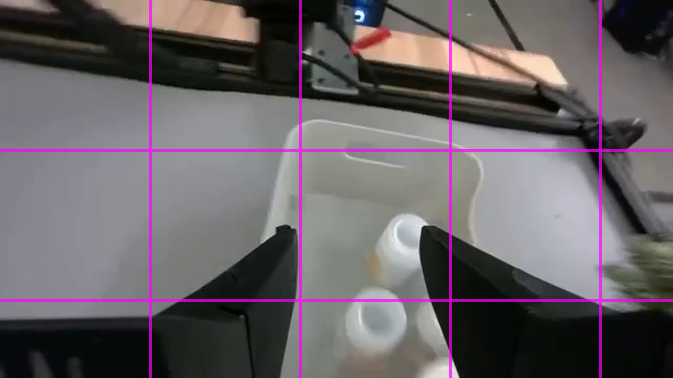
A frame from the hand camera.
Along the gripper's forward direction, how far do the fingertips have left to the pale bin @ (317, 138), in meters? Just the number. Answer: 0.15
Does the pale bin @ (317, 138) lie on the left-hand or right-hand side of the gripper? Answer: left
